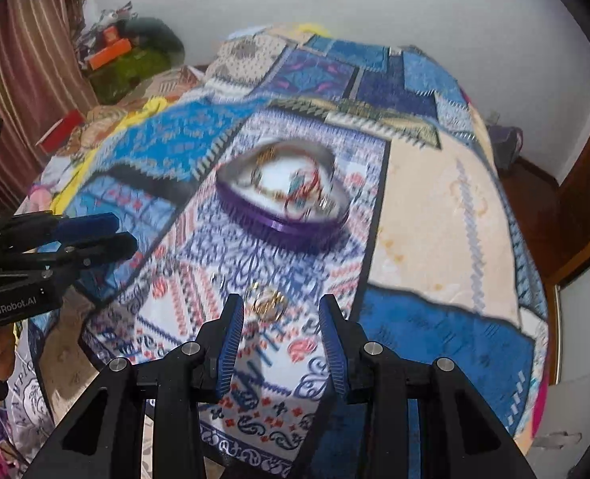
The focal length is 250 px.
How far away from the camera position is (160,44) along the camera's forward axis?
1078mm

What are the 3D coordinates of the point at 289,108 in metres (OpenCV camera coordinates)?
(-0.005, -0.172, 0.292)

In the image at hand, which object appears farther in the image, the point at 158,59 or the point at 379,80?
the point at 158,59

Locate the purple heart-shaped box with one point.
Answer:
(286,200)

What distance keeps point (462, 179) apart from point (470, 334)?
0.20 meters

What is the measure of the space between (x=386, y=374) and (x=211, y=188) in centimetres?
21.4

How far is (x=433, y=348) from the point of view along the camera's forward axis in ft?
0.42

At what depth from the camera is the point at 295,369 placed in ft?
0.40

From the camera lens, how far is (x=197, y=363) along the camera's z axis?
0.07 m

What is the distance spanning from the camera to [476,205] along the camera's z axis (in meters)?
0.22

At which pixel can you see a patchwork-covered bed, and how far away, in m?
[425, 200], 0.219 m

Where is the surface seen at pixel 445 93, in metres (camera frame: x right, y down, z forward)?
(0.407, -0.384, 0.478)

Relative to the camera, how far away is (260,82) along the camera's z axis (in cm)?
48.7

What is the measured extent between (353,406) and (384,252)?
0.12 metres

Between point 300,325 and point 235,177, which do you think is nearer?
point 300,325

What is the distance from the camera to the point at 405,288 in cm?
16.2

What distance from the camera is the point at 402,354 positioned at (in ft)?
0.41

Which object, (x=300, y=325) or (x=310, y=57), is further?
(x=310, y=57)
